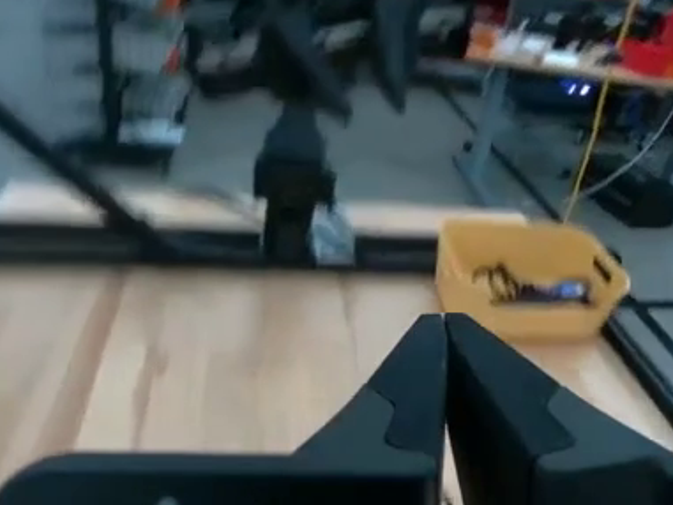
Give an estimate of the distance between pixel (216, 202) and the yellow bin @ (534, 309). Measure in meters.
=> About 0.44 meters.
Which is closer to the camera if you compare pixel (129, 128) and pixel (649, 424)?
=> Pixel (649, 424).
